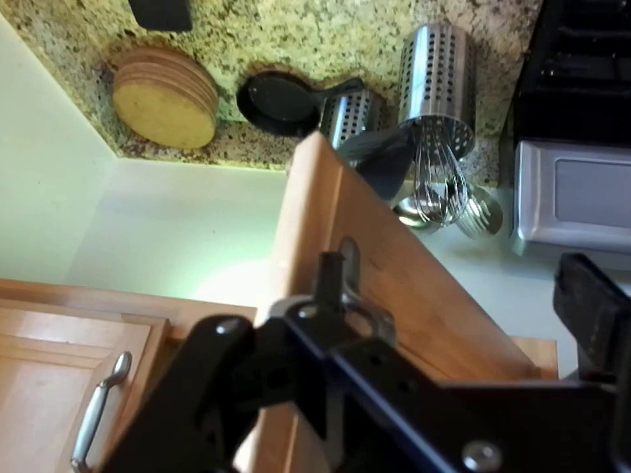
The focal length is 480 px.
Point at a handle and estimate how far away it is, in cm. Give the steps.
Location: (350, 86)
Opposite edges: (315, 98), (363, 82)
Size in pixels = sqrt((363 - 315)^2 + (98 - 82)^2) = 51 px
Physical size ≈ 9.5 cm
Depth = focal length * physical size / size in pixels = 480 * 9.5 / 51 = 89.4 cm
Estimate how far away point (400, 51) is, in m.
0.785
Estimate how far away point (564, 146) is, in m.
0.748
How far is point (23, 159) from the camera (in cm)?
75.9
